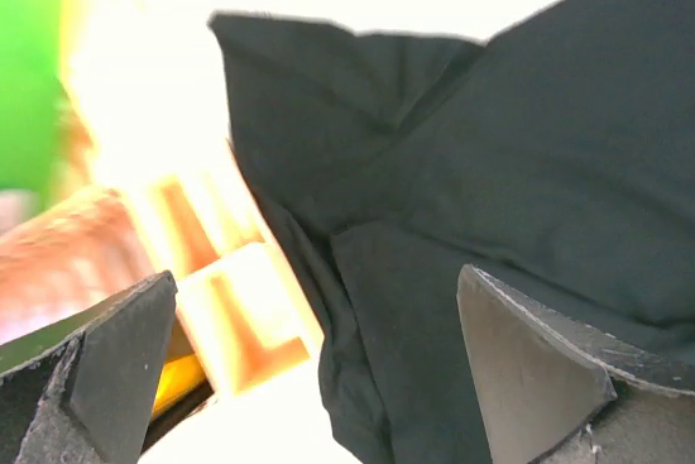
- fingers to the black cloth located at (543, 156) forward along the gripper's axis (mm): 205
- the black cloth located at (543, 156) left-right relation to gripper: right
